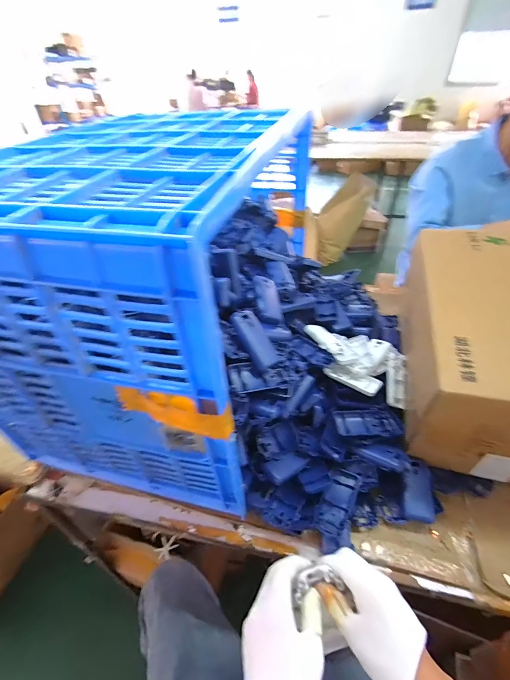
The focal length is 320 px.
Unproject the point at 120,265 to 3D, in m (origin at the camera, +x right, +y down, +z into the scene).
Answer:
(-0.100, -0.055, 0.236)

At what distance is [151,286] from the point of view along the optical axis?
0.237 m

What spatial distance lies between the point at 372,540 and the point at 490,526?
17.3cm

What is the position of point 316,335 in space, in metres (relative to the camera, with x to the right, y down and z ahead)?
(0.118, -0.009, 0.603)

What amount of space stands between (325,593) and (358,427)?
0.237m

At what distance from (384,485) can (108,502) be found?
1.483ft

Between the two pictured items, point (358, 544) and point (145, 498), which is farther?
point (145, 498)

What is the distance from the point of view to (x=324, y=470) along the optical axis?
0.491 metres

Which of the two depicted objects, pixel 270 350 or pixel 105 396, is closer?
pixel 105 396

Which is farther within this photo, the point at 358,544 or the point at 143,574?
the point at 143,574

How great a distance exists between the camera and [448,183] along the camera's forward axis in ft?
2.828

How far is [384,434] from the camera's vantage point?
498 millimetres

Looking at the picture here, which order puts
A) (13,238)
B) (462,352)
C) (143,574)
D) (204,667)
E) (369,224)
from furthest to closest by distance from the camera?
(369,224), (143,574), (204,667), (462,352), (13,238)

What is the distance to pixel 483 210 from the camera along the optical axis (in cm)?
81.3

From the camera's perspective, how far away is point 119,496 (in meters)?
0.531

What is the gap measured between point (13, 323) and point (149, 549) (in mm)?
690

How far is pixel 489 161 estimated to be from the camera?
2.578 ft

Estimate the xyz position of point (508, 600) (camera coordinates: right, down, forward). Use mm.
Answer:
(332, 341, 414)

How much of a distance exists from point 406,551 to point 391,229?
1.991 metres

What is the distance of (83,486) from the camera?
542mm

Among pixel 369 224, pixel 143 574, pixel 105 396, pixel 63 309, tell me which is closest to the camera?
pixel 63 309

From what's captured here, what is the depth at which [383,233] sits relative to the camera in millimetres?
2102

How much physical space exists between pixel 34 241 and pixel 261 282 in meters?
0.359
